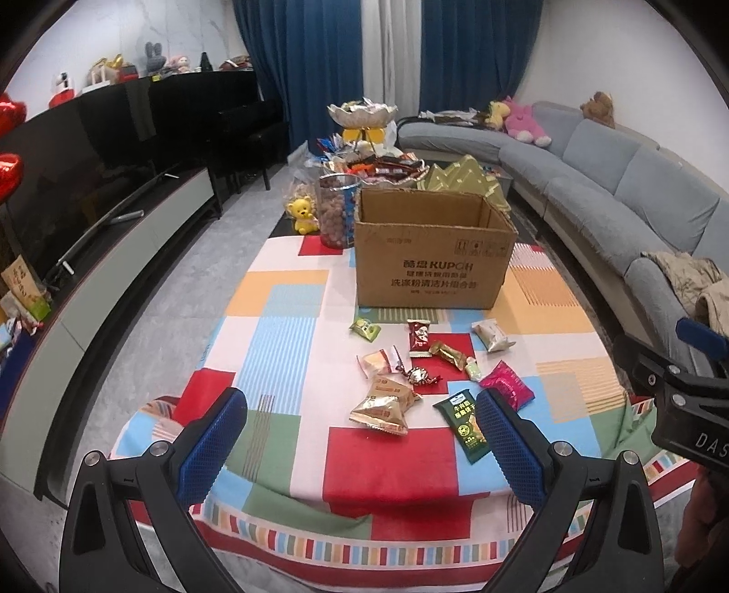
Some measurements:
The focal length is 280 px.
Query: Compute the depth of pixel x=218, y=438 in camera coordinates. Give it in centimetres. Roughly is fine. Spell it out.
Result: Eight centimetres
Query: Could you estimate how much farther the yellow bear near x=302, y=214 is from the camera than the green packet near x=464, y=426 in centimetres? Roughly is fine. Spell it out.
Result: Thirty-one centimetres
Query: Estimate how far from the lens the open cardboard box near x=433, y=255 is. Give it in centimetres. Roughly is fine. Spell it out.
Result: Thirty-seven centimetres
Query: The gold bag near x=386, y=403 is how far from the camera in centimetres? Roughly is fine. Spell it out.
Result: Thirty centimetres
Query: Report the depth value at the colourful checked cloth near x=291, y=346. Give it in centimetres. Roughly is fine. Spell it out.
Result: Forty-one centimetres
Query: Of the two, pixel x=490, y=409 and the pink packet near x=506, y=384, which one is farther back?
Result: The pink packet near x=506, y=384
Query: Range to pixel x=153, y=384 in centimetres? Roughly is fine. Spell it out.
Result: Eighty centimetres
